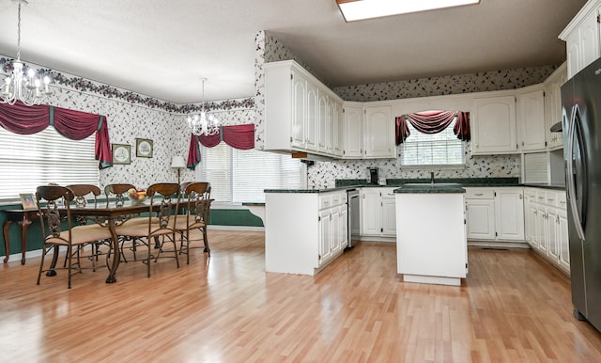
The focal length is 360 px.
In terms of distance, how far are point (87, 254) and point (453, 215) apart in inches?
195

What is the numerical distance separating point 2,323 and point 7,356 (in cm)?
68

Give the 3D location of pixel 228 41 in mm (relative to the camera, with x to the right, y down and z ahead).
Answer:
(-894, -1735, 4453)

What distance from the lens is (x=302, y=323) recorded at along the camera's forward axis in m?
2.52

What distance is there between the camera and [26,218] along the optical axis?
4617mm

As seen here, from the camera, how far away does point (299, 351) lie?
211 cm

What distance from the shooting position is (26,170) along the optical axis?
5012 millimetres

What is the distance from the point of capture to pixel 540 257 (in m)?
4.54

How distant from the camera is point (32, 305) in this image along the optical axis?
3006 mm

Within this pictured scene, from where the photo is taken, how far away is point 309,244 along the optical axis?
3859 mm

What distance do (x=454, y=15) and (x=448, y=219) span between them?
7.09 ft

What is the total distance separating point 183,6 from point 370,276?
10.8ft

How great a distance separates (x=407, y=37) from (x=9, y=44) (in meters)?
4.86

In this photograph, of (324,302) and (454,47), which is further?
(454,47)

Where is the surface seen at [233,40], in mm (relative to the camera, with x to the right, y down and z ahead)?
(-830, -1736, 4426)

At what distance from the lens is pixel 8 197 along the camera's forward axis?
189 inches

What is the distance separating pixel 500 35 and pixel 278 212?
3407 mm

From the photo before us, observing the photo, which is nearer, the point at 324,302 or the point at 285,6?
the point at 324,302

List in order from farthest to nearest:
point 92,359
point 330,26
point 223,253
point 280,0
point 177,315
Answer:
point 223,253 > point 330,26 > point 280,0 > point 177,315 > point 92,359

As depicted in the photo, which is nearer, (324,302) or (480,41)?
(324,302)

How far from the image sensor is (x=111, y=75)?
5676 mm

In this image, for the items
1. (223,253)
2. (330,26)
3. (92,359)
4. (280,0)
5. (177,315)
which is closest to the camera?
(92,359)

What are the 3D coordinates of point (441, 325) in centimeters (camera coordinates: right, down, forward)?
(97, 99, 245)
